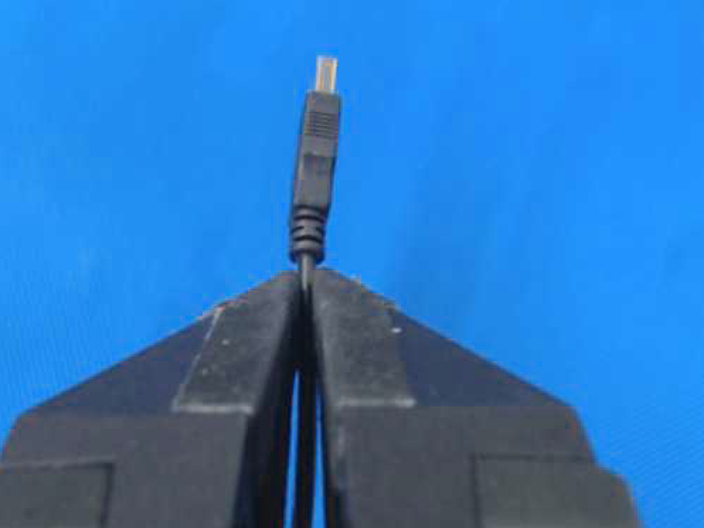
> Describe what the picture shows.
A black two-jawed gripper holds a black cable with a small metal-tipped plug above a bright blue surface.
> How far is the point at (394,166) from where the picture was taken, in centimeters?
I'd estimate 24.7 centimetres.
> what depth is the point at (438,171) at
Use centimeters.
It's 24.7 centimetres away.
> Is the blue mat at (599,121) farther from the camera than the point at (466,406)? True or false?
true
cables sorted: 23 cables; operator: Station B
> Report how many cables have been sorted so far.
23 cables
> How much farther into the scene does the point at (122,289) lie than the point at (214,491), in centimeters?
Depth difference is 14.1 centimetres.
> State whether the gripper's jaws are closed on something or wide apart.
The jaws are closed on a thin cable.
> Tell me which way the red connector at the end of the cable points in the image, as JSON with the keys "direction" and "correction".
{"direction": "up", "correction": "The connector's body is black, not red."}
